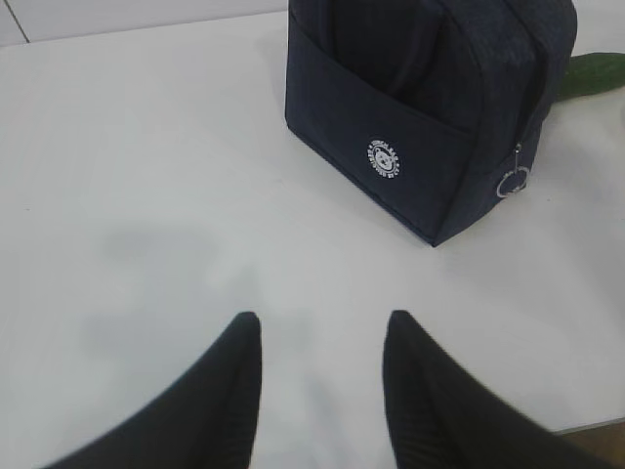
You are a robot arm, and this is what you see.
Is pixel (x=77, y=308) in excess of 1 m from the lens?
no
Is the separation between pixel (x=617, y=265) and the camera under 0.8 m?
yes
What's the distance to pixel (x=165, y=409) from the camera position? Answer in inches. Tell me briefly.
Seen from the camera, pixel (x=165, y=409) lies at a depth of 3.0 in.
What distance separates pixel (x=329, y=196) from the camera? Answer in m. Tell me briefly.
The z-distance from the camera to pixel (x=329, y=196) is 0.450 m.
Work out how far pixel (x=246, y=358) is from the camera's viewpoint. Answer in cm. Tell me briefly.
The camera is separated from pixel (x=246, y=358) by 9.8 cm.
